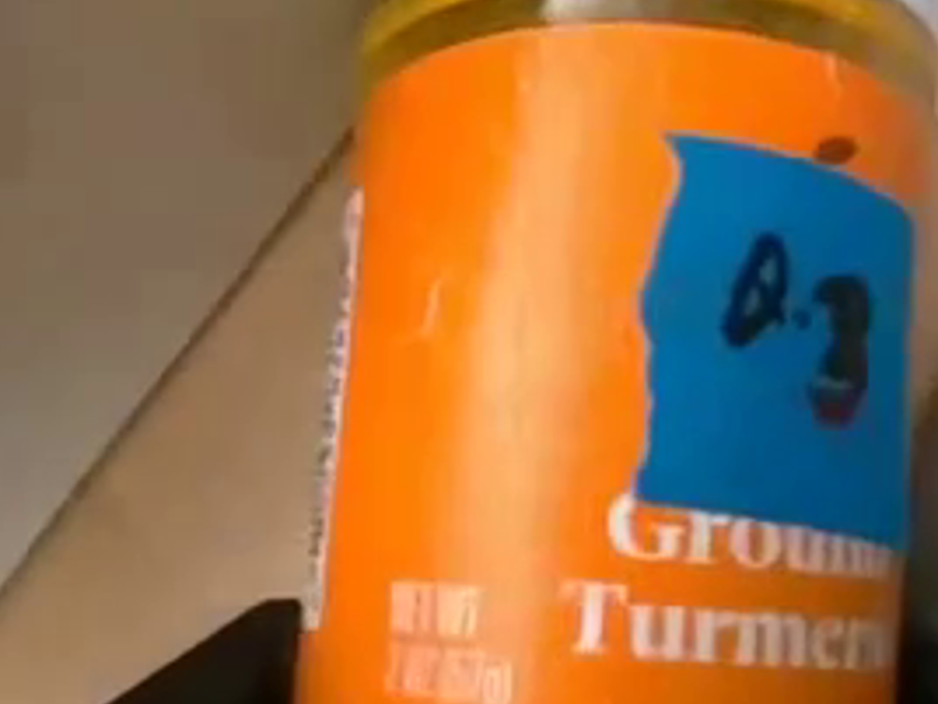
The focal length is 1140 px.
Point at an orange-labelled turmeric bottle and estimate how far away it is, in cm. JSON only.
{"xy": [614, 453], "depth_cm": 7.2}
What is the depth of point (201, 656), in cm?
9.1
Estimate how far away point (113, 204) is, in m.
0.096
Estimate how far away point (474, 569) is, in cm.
7.3
